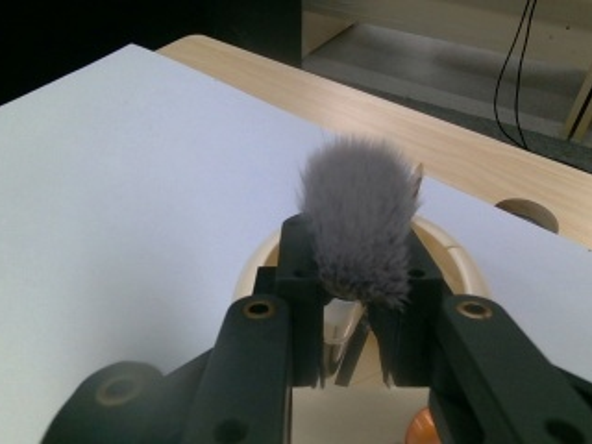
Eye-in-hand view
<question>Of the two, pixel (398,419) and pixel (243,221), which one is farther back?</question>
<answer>pixel (243,221)</answer>
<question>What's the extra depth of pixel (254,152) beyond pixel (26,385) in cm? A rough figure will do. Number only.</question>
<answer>13</answer>
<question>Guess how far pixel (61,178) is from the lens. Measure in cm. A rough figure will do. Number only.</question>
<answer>38</answer>
